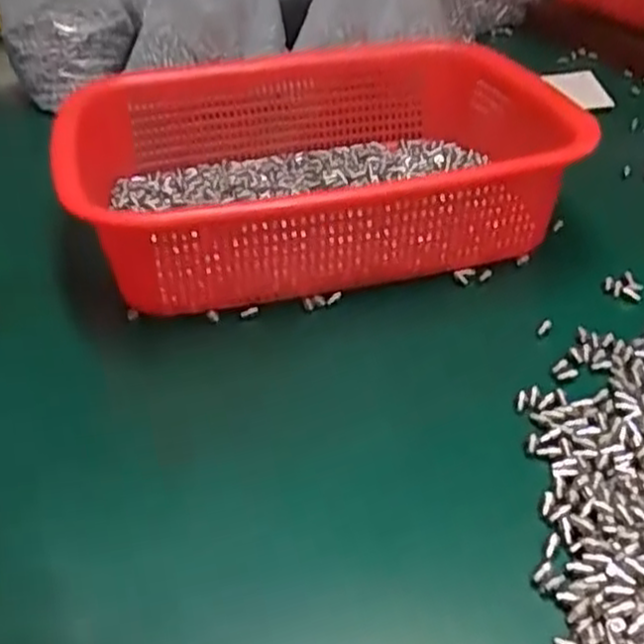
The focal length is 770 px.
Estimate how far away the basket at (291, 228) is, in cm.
47.2
